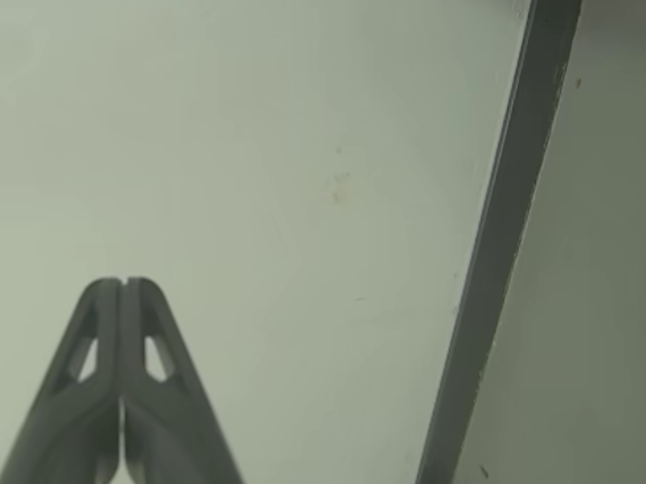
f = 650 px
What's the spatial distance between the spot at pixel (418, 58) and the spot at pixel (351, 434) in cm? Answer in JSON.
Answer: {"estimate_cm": 43.6}
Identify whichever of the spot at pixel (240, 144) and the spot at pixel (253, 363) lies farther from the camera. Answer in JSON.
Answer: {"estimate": "spot at pixel (253, 363)"}
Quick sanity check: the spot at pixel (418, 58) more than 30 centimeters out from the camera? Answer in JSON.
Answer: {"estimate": true}
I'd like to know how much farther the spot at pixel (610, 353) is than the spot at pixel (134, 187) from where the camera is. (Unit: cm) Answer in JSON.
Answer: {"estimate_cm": 9.8}
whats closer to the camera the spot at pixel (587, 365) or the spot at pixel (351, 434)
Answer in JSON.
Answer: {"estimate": "spot at pixel (587, 365)"}
